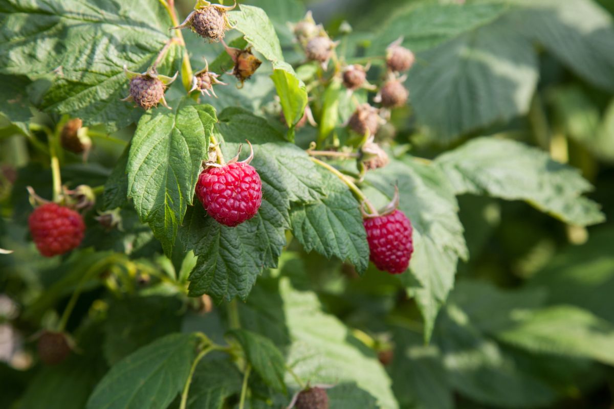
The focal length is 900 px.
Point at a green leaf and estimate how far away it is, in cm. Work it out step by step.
Pixel: (426, 230)
Edges: (412, 159), (429, 337)
Size in the image = √((429 − 412)² + (337 − 159)²) = 179 px
Actual size ≈ 6.1 cm
Depth = focal length × actual size / size in the image = 900 × 6.1 / 179 = 30.7 cm
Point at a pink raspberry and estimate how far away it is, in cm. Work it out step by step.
Pixel: (56, 228)
Edges: (28, 219), (82, 239)
Size in the image = √((82 − 28)² + (239 − 219)²) = 58 px
Actual size ≈ 1.9 cm
Depth = focal length × actual size / size in the image = 900 × 1.9 / 58 = 29.5 cm
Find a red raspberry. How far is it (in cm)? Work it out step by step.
Pixel: (230, 192)
Edges: (196, 186), (261, 199)
Size in the image = √((261 − 196)² + (199 − 186)²) = 66 px
Actual size ≈ 1.9 cm
Depth = focal length × actual size / size in the image = 900 × 1.9 / 66 = 25.9 cm
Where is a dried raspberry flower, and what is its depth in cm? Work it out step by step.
Pixel: (148, 88)
Edges: (130, 86), (165, 89)
Size in the image = √((165 − 130)² + (89 − 86)²) = 35 px
Actual size ≈ 1.0 cm
Depth = focal length × actual size / size in the image = 900 × 1.0 / 35 = 25.7 cm
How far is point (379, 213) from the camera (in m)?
0.290
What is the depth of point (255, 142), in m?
0.275
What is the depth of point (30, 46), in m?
0.280
